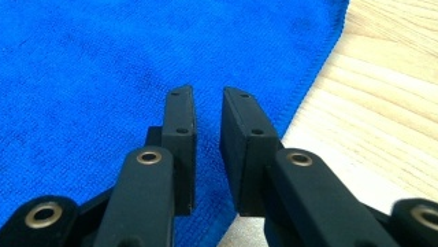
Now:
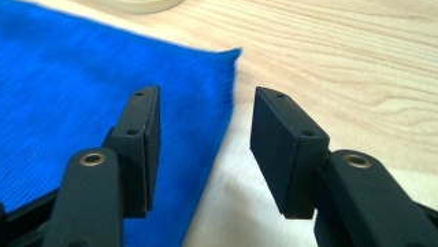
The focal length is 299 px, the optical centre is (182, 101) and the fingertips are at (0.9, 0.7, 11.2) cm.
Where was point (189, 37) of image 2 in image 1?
out of view
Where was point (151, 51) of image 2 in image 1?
out of view
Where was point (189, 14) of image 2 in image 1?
out of view
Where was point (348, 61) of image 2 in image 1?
out of view
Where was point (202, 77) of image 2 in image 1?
[314, 6]
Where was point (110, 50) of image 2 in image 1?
out of view
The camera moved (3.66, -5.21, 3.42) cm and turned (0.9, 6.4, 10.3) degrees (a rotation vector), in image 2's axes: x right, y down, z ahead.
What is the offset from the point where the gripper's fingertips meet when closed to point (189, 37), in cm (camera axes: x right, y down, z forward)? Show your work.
In image 1: out of view, so can't triangulate
Depth by eye: about 17.4 cm
Right of the camera = (x - centre x) * depth / focal length = (189 - 182) * 17.4 / 299 = 0.4 cm
Down from the camera = (y - centre y) * depth / focal length = (37 - 101) * 17.4 / 299 = -3.7 cm
From the fingertips = (right, down, depth) - fingertips = (0.4, -3.7, 17.4) - (0.9, 0.7, 11.2) = (-0.5, -4.4, 6.2) cm
Between the fingers? no
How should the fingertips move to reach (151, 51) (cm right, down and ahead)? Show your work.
In image 1: out of view, so can't triangulate
Depth by eye: about 16.5 cm
Right of the camera = (x - centre x) * depth / focal length = (151 - 182) * 16.5 / 299 = -1.7 cm
Down from the camera = (y - centre y) * depth / focal length = (51 - 101) * 16.5 / 299 = -2.8 cm
From the fingertips = (right, down, depth) - fingertips = (-1.7, -2.8, 16.5) - (0.9, 0.7, 11.2) = (-2.6, -3.5, 5.3) cm
Between the fingers? no
